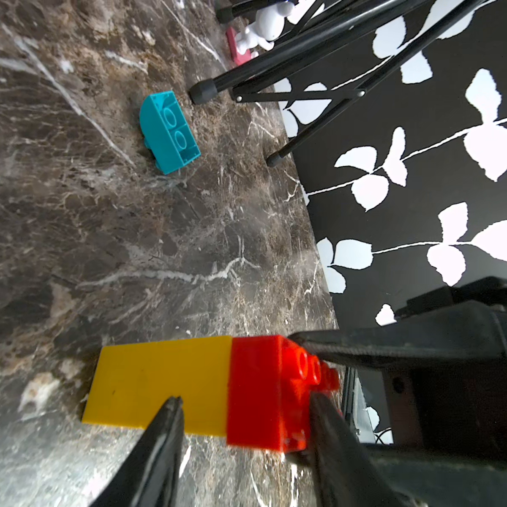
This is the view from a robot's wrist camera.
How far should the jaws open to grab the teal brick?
approximately 0.037 m
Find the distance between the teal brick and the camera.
approximately 0.213 m
